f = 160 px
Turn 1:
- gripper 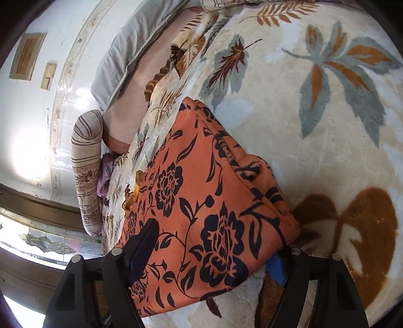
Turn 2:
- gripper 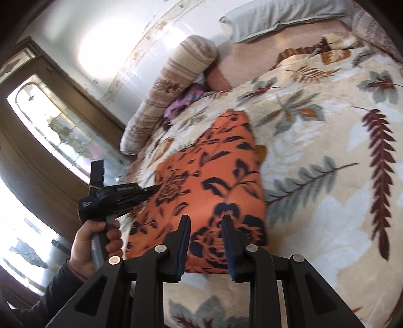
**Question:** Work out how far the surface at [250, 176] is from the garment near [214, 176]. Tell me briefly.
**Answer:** Around 44 mm, point to point.

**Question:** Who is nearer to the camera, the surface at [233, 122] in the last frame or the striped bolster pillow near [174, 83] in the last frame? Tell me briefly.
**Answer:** The surface at [233, 122] in the last frame, I think.

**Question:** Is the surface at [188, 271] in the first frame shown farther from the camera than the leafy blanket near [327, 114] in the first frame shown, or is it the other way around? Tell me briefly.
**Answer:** the surface at [188, 271] in the first frame shown

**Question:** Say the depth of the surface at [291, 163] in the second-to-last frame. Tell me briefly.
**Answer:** Around 107 mm.

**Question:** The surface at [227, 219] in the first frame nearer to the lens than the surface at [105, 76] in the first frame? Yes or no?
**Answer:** Yes

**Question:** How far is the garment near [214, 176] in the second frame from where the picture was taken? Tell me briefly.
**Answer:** Estimated at 186 mm.

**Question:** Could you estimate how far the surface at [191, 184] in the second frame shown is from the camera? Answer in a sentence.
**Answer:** The depth is 213 mm.

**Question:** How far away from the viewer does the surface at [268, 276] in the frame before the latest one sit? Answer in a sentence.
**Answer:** It's 96 mm away.

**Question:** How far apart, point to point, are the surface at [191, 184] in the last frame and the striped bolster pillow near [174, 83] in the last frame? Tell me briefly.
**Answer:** Around 495 mm.

